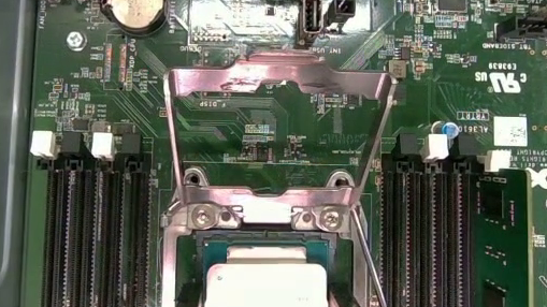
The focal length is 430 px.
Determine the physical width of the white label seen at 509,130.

around 0.5 in

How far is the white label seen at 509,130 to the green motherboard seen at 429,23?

around 2.1 in

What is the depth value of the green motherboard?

around 6.6 in

